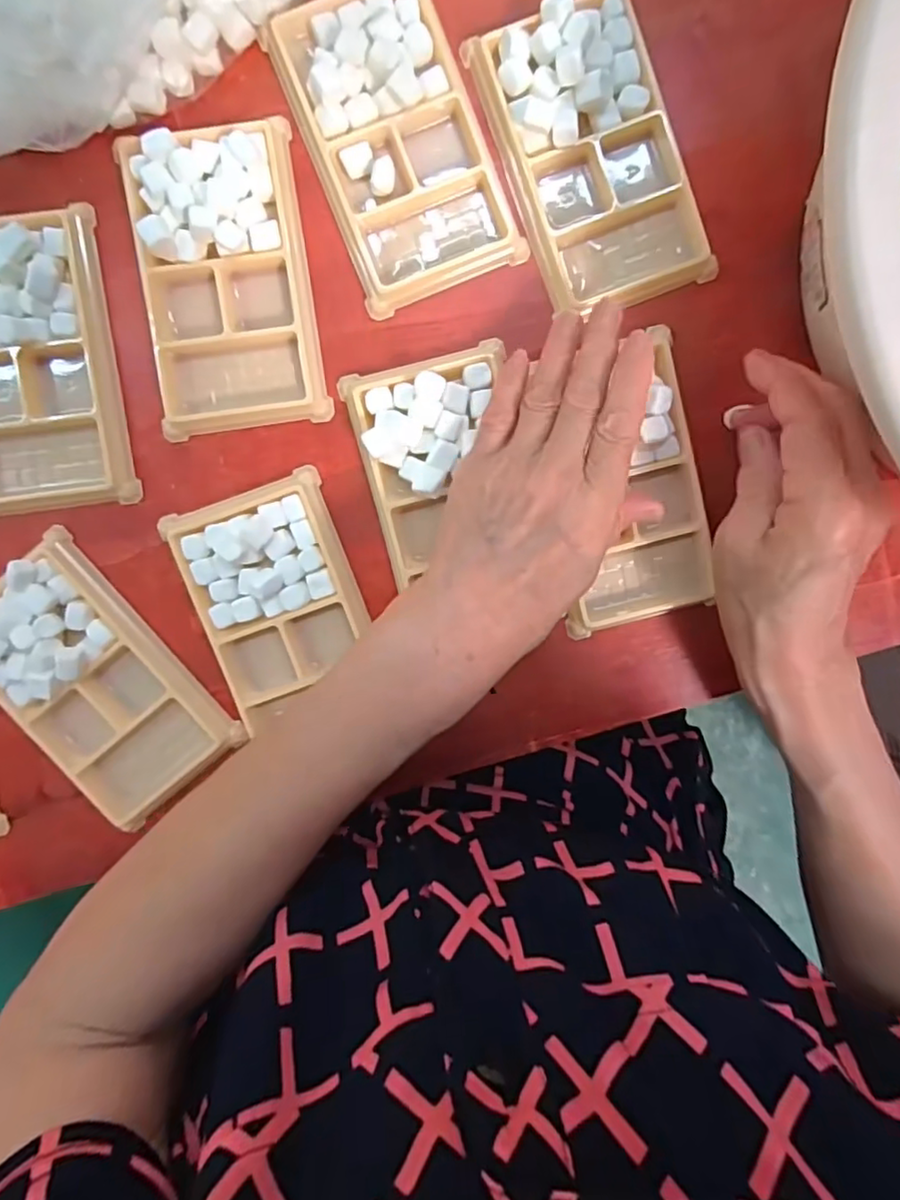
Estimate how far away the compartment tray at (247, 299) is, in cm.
27.7
